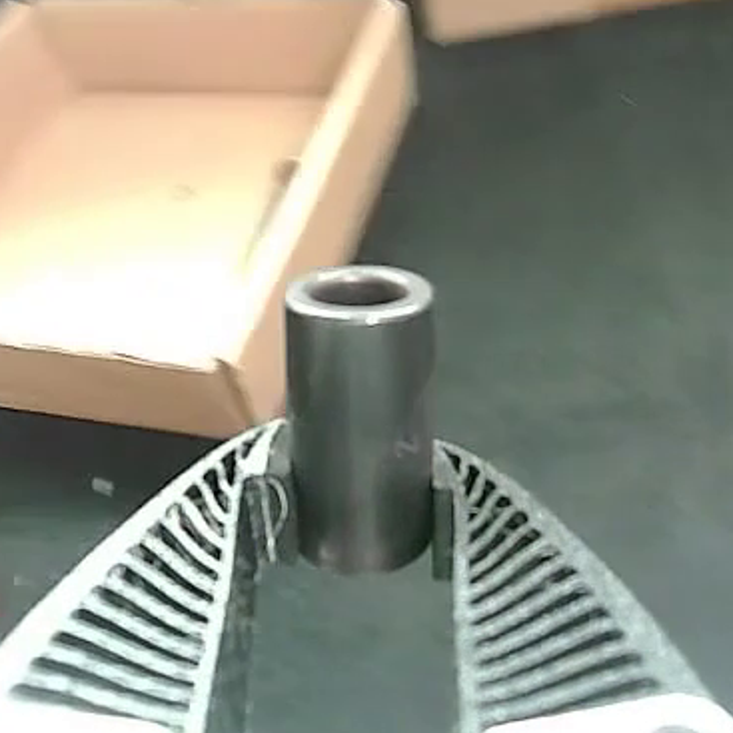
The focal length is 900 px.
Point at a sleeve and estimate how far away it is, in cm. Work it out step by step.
Location: (364, 370)
Edge pixels: (360, 266), (360, 572)
Span in pixels = 572 − 266 = 306 px
True span ≈ 4.1 cm
Distance from the camera = focal length × true span / span in pixels = 900 × 4.1 / 306 = 12.1 cm
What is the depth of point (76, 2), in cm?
34.3
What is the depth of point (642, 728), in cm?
7.7
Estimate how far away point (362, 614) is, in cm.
22.2
